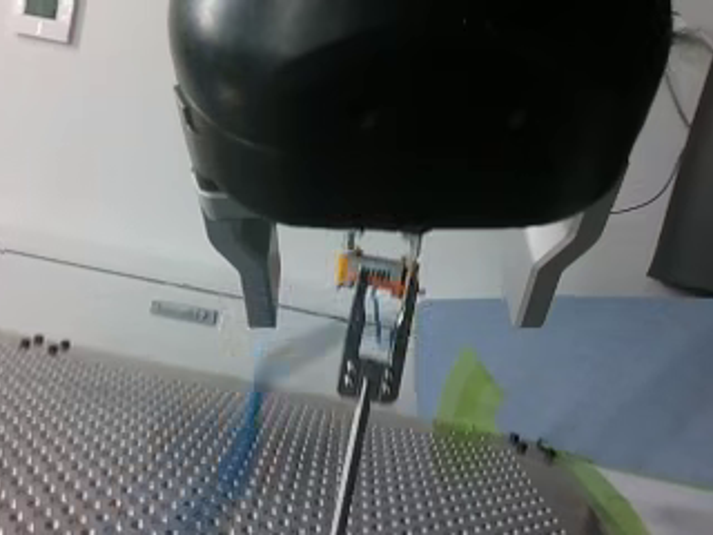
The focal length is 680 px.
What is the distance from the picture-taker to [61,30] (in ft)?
4.661

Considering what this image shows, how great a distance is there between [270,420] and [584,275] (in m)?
0.934

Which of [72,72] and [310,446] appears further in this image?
[72,72]

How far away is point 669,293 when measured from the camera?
1366mm

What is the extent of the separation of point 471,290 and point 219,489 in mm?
986

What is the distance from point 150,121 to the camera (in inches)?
56.14

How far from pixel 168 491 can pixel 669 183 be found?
122.4 centimetres

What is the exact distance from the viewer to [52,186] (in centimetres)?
143.7

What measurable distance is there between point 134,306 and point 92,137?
452 millimetres

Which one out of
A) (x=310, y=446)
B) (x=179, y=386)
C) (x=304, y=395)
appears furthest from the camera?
(x=304, y=395)

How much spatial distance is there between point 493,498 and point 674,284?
3.102 feet

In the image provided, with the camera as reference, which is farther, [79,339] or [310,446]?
[79,339]

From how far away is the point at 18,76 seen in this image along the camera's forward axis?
1429mm

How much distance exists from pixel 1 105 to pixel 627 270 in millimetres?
1339

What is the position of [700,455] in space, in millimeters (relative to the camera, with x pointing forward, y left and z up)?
(874, -441, -242)

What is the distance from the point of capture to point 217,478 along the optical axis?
0.466 meters

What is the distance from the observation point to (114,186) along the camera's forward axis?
1.432 m

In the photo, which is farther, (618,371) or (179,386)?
(618,371)

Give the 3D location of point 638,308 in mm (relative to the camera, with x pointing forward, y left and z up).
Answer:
(1173, -483, -71)

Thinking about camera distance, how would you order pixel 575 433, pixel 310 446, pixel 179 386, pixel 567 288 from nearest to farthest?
pixel 310 446 → pixel 179 386 → pixel 575 433 → pixel 567 288

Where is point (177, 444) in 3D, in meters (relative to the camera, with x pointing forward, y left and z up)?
(0.510, 0.137, -0.135)

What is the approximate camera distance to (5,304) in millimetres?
1190

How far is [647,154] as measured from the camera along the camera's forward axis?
1.355 metres
